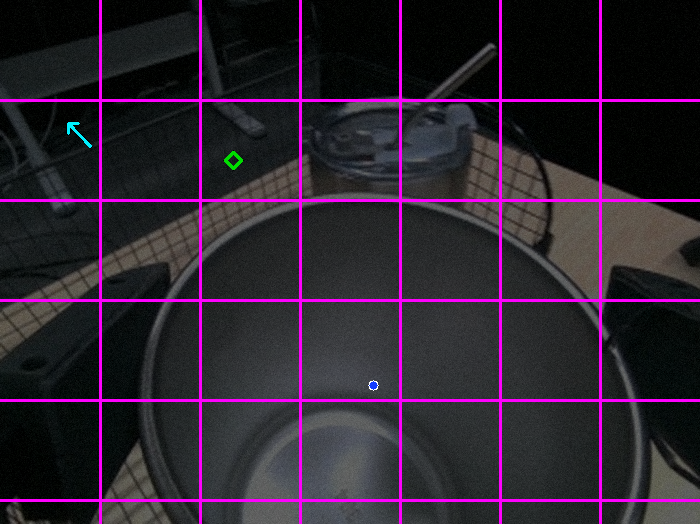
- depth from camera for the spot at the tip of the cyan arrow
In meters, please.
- approximately 1.95 m
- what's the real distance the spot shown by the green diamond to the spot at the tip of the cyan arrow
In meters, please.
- approximately 0.82 m
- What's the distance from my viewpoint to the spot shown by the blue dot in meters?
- approximately 0.12 m
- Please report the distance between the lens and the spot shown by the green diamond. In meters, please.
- approximately 1.69 m
